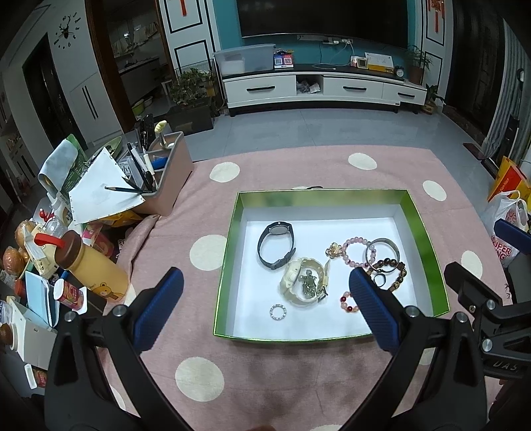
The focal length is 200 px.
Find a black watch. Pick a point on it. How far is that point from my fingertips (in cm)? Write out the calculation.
Where the fingertips would meet: pixel (265, 263), depth ≈ 13.1 cm
Black watch: pixel (279, 228), depth ≈ 31.6 cm
Forward = object depth - fingertip depth = 31.6 - 13.1 = 18.5 cm
Right of the fingertips ≈ 2.1 cm
Down from the fingertips ≈ -0.7 cm
Distance = sqrt(forward^2 + right^2 + down^2) = sqrt(18.5^2 + 2.1^2 + (-0.7)^2) = 18.6 cm
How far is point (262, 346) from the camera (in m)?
0.22
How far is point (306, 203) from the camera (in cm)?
31.3
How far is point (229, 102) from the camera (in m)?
1.59
